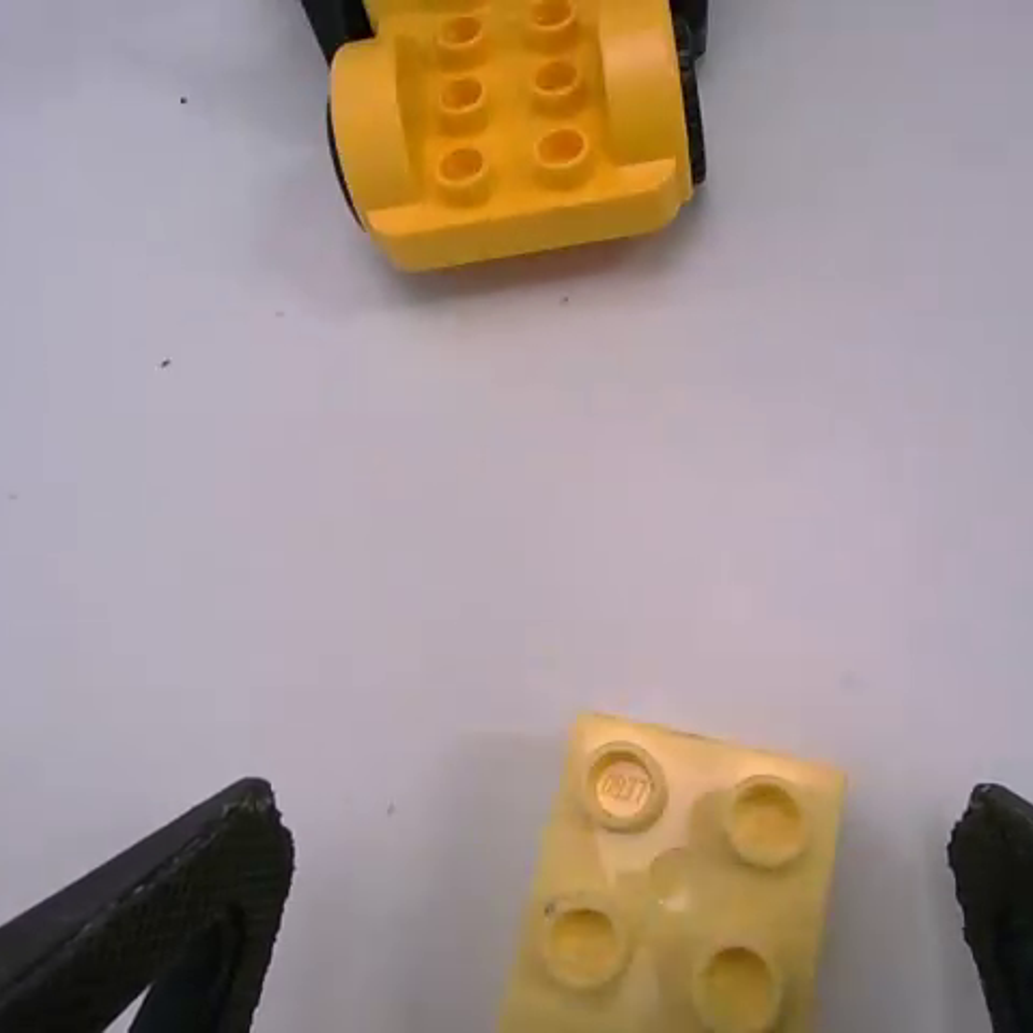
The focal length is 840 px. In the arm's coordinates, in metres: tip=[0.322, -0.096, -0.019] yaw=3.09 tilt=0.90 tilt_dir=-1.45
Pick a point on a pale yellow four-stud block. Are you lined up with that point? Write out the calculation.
Pale yellow four-stud block: pixel (685, 883)
Where the gripper would land if lowered straight down: (616, 829)
Error right in the image ≈ 0.008 m
Error up in the image ≈ -0.006 m
Image right, in the arm's axes = (cos(yaw), sin(yaw)) = (cos(3.09), sin(3.09)) = (-0.999, 0.052)
Image up, in the arm's axes = (-sin(yaw), cos(yaw)) = (-0.052, -0.999)
Move = error right × image right + error up × image up = 0.008 × (-0.999, 0.052) + (-0.006) × (-0.052, -0.999) = (-0.008, 0.006) m
Goal = tip + move = (0.322, -0.096) + (-0.008, 0.006) = (0.314, -0.090) m
Distance to move = √((-0.008)² + 0.006²) = 0.010 m
Lined up (within 0.02 m)? 0.010 < 0.02, so yes
